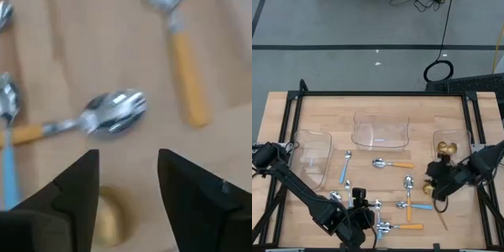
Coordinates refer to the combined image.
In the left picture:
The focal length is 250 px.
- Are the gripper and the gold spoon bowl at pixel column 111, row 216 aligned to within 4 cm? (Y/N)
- N
